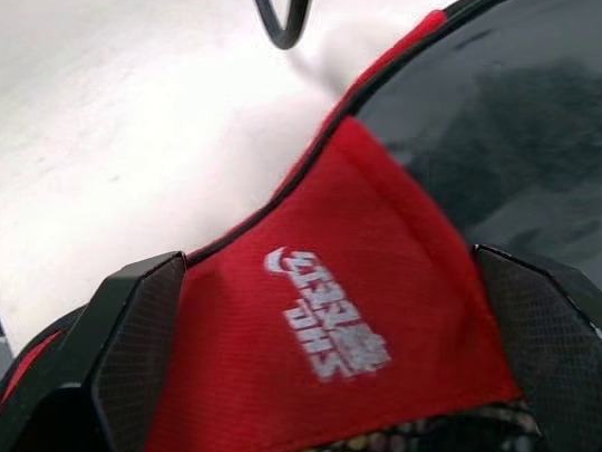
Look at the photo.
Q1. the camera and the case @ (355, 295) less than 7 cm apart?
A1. No.

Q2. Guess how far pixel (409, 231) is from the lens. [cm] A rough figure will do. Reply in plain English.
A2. Close to 11 cm.

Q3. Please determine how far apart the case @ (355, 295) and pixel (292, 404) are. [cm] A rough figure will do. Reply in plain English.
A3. ~3 cm

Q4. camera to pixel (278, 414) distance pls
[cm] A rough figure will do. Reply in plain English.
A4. The depth is 9 cm.

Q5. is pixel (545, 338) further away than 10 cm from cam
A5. No.

